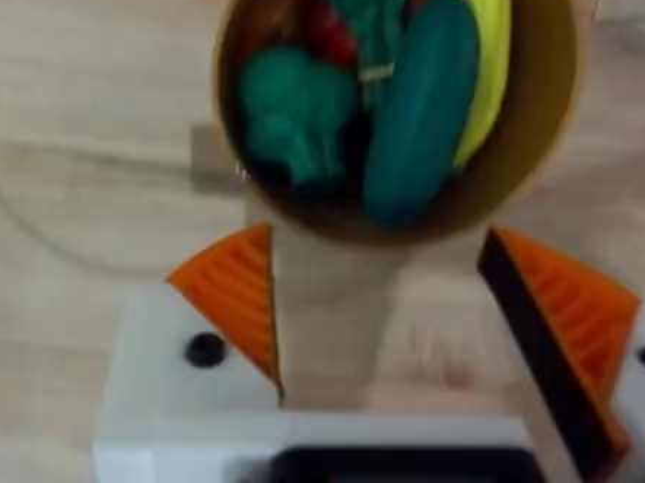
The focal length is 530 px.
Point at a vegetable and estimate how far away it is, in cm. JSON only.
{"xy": [423, 104], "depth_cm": 18.4}
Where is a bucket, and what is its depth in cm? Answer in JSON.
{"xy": [545, 120], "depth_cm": 21.2}
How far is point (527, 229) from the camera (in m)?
0.322
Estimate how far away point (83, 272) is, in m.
0.335
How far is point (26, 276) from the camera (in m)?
0.337
